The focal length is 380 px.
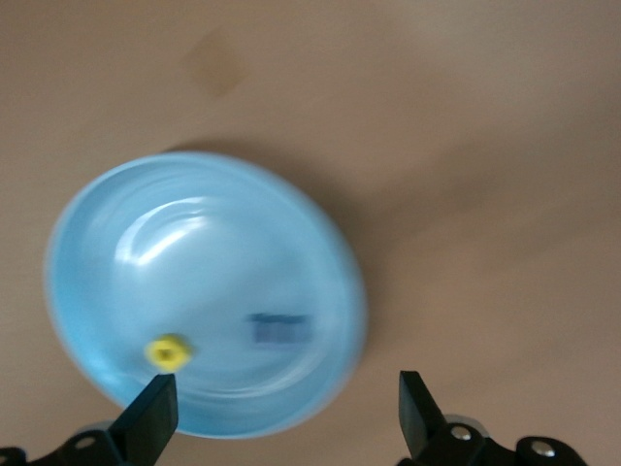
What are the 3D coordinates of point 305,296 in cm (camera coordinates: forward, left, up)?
(24.4, 0.5, -3.8)

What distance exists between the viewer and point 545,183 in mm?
211

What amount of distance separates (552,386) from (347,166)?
203 mm

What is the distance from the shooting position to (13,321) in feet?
0.920

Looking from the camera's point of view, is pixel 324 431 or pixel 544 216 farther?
pixel 324 431

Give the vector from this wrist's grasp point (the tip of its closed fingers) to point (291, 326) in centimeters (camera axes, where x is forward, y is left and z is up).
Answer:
(8.8, 0.4, 0.2)

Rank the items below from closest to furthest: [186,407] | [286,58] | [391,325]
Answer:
[286,58]
[391,325]
[186,407]

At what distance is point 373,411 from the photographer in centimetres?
27.3

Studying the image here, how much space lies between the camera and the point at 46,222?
25.1cm

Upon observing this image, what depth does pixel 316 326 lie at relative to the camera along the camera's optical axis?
0.248 metres

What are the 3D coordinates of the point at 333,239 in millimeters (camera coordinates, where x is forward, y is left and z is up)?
(229, -12, -1)

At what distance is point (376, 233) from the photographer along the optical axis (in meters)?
0.230

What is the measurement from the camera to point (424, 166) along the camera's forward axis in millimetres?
215

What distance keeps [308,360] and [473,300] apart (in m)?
0.116

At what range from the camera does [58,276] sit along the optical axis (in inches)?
9.36

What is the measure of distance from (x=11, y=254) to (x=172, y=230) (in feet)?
0.412

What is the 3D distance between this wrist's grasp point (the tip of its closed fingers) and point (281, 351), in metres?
0.097

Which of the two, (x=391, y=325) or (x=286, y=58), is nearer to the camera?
(x=286, y=58)

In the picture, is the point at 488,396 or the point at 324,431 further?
the point at 324,431

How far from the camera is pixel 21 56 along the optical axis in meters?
0.218

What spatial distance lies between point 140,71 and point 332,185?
0.421 ft

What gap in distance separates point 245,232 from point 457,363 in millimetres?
166

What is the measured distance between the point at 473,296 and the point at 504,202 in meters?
0.062

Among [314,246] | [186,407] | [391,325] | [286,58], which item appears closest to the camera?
[286,58]

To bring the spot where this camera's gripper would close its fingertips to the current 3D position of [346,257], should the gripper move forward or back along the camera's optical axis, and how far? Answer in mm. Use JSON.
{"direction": "forward", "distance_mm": 72}

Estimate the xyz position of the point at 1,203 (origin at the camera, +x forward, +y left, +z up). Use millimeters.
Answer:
(250, 209, 23)

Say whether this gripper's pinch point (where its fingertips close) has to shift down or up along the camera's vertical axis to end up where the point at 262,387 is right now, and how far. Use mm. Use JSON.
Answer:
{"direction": "down", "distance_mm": 45}
